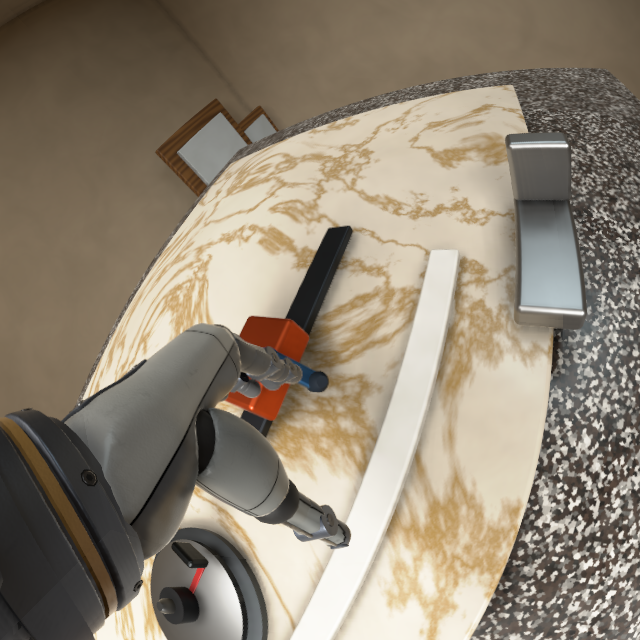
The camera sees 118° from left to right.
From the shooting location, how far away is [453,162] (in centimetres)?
35.5

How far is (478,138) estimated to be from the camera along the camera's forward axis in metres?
0.357

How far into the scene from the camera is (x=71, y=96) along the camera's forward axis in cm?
122.7

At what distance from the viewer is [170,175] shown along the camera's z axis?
2.006m

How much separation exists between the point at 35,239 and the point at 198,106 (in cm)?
169.5

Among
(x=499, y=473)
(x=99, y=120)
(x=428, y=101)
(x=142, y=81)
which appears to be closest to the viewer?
(x=499, y=473)

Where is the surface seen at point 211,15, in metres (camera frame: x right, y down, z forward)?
(-0.902, -2.531, 1.566)

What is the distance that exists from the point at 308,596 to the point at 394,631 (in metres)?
0.074

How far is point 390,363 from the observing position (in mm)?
258

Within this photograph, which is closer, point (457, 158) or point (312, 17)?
point (457, 158)

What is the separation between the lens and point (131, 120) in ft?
5.409

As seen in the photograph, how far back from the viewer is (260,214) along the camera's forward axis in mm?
545

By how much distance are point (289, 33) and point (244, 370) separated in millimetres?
2703

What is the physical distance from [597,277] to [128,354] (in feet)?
2.476

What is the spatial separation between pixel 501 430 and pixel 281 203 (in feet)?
1.602

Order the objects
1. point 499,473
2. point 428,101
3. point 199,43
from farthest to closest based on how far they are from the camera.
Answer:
point 199,43, point 428,101, point 499,473

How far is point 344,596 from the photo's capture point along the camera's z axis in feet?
0.513

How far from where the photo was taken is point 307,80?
2.042m

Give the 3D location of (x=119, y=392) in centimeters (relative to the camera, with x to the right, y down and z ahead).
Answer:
(-5.7, 2.1, 7.4)

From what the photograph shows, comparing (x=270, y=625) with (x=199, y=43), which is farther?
(x=199, y=43)

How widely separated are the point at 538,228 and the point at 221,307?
1.342 feet

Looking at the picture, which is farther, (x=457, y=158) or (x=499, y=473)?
(x=457, y=158)

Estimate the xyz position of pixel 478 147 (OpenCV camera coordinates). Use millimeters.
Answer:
(221, -240, 346)
